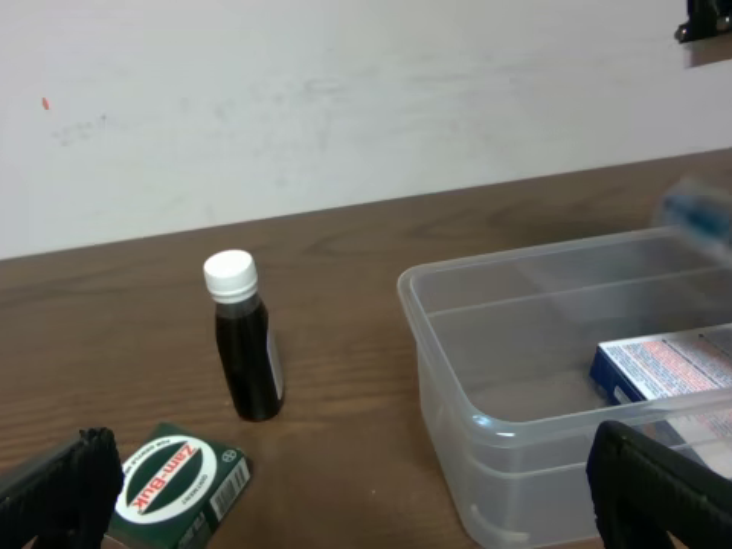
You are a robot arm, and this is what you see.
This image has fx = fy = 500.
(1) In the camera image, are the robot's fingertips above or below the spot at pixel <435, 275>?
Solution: Below
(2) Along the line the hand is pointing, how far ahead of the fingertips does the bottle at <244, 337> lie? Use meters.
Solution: Around 0.181 meters
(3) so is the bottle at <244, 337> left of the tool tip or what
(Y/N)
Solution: Y
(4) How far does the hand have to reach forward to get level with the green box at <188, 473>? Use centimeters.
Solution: Around 12.3 centimeters
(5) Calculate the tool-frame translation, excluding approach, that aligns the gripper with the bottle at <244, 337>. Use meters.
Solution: Left by 0.059 meters / down by 0.093 meters
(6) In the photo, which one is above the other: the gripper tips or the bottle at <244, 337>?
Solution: The bottle at <244, 337>
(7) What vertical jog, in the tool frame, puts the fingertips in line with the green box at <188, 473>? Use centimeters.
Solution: Down by 14.3 centimeters
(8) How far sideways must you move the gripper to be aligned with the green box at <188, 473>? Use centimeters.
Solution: Left by 8.4 centimeters
